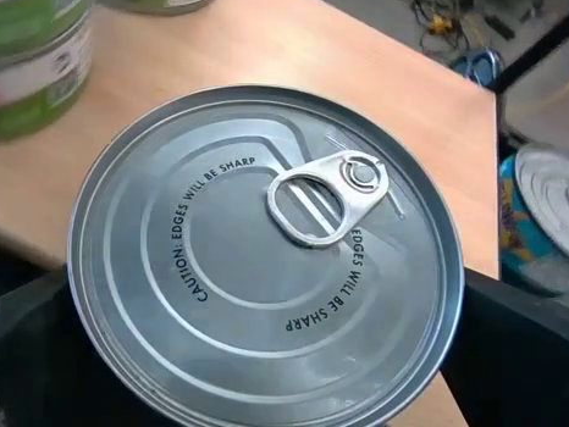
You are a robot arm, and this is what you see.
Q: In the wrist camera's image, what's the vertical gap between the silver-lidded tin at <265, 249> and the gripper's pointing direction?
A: up: 17 millimetres
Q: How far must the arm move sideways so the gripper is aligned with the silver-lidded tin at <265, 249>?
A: left: 2 millimetres
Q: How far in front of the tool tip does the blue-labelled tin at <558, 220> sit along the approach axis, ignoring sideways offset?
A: 103 millimetres
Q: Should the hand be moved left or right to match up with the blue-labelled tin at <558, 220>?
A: right
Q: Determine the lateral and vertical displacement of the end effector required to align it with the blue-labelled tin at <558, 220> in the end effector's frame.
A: right: 170 millimetres, then down: 26 millimetres
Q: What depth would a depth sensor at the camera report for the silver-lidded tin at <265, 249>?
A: 87 millimetres
